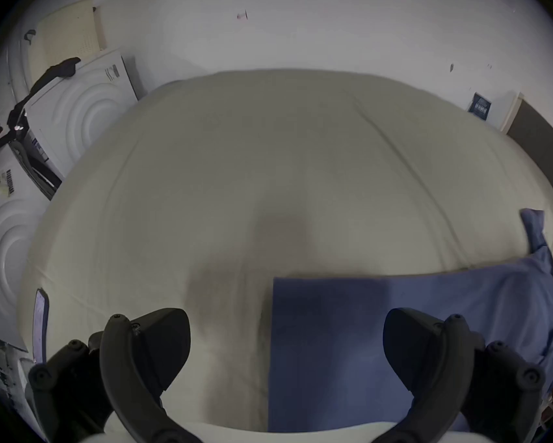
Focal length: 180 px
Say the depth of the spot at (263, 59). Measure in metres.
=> The depth is 0.578 m.
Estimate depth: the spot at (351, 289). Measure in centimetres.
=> Maybe 10.9 cm.
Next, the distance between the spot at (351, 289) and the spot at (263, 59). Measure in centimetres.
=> About 86.7 cm apart.
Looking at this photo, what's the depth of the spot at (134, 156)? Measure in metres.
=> About 0.237 m from the camera.
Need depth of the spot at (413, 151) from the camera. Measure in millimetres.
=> About 179 mm from the camera.
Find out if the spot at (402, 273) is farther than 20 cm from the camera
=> No
